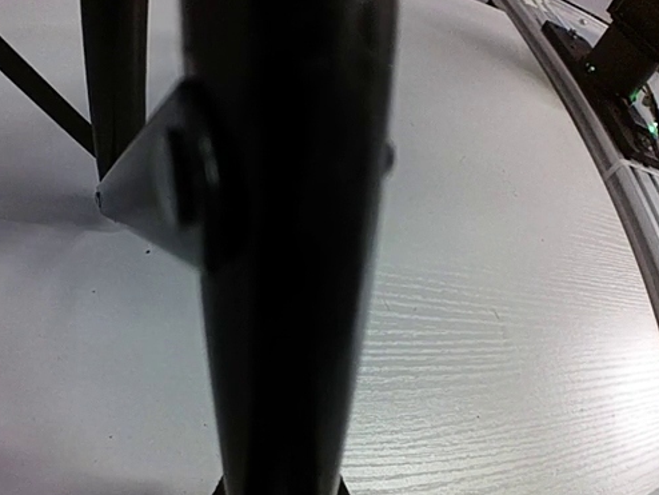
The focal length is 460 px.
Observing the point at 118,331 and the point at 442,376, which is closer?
the point at 118,331

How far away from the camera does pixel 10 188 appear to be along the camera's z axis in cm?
16.8

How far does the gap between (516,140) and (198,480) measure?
0.943 feet

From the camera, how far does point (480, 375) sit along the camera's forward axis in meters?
0.192

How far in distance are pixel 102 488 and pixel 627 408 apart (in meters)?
0.260

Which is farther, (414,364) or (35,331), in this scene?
(414,364)

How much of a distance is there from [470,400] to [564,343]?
7.4 cm

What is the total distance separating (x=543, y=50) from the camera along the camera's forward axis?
0.408 meters

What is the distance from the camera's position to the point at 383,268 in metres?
0.206

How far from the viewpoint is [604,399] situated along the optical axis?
8.17 inches

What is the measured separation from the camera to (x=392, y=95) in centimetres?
28.1

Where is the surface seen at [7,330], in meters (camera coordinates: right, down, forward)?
(-0.120, 0.032, 0.138)

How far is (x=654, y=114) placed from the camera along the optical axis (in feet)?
1.212

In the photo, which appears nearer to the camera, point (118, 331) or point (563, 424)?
point (118, 331)

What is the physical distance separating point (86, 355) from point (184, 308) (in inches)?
1.67

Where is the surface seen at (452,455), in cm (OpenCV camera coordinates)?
(5.2, 8.4, 16.8)

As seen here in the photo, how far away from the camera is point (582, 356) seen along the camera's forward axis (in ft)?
0.712

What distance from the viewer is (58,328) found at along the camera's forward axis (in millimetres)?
146

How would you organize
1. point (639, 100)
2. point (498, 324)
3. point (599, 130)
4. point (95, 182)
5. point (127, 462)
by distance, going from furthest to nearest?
point (639, 100) → point (599, 130) → point (498, 324) → point (95, 182) → point (127, 462)

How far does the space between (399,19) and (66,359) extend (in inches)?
13.70

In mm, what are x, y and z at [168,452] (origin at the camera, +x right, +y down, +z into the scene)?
(-54, 71, 138)

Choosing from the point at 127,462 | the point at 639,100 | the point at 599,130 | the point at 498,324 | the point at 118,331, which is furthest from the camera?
the point at 639,100

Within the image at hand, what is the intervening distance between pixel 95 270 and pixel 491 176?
226 millimetres
